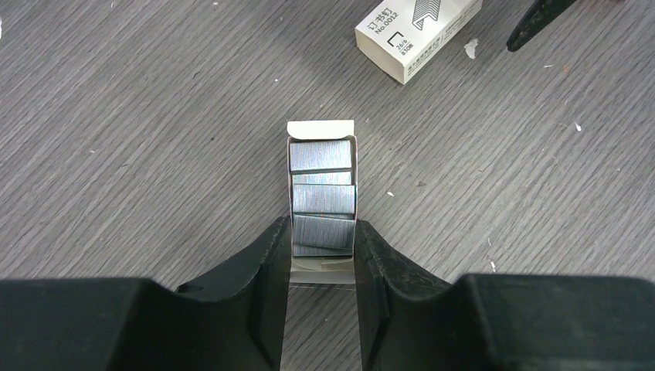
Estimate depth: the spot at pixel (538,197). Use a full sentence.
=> The z-distance from the camera to the spot at pixel (538,197) is 6.0 in.
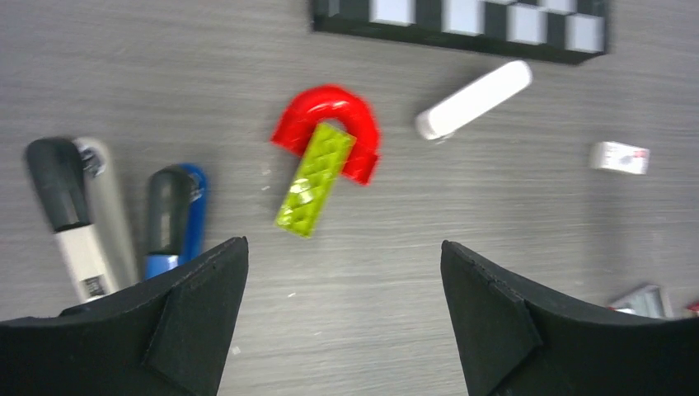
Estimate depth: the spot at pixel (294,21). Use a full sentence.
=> The z-distance from the camera to the spot at pixel (294,21) is 12.9 in.
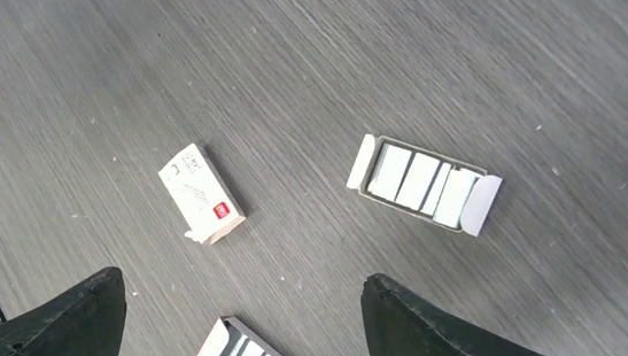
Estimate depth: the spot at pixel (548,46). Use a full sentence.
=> The z-distance from the camera to the spot at pixel (548,46) is 9.8 in.
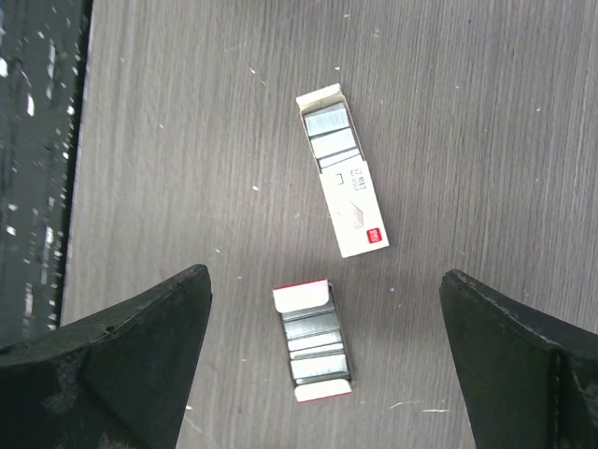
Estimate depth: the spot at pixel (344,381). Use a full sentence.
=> The z-distance from the camera to the spot at pixel (344,381) is 9.8 in.
